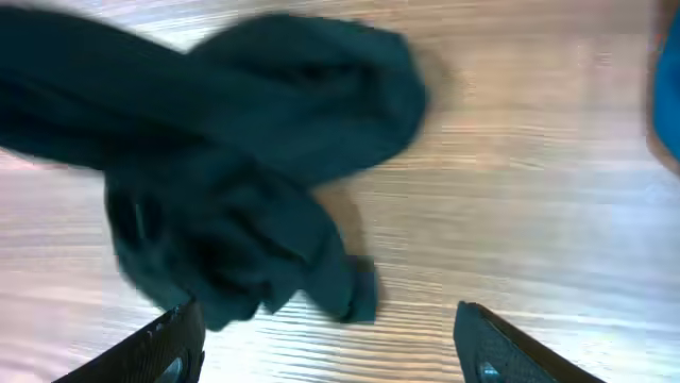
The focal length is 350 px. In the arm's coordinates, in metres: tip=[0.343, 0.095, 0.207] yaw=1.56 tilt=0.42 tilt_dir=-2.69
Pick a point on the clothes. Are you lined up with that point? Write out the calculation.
Clothes: at (235, 171)
Where the gripper would land: (385, 216)
Gap right in the image ≈ -0.139 m
Gap up in the image ≈ 0.039 m
Image right, in the arm's axes = (cos(yaw), sin(yaw)) = (cos(1.56), sin(1.56)) = (0.011, 1.000)
Image up, in the arm's axes = (-sin(yaw), cos(yaw)) = (-1.000, 0.011)
Move = gap right × image right + gap up × image up = -0.139 × (0.011, 1.000) + 0.039 × (-1.000, 0.011) = (-0.041, -0.139) m
New position = tip + move = (0.343, 0.095) + (-0.041, -0.139) = (0.302, -0.044) m
Distance to move = √((-0.041)² + (-0.139)²) = 0.145 m
Lined up (within 0.02 m)? 0.145 ≥ 0.02, so no
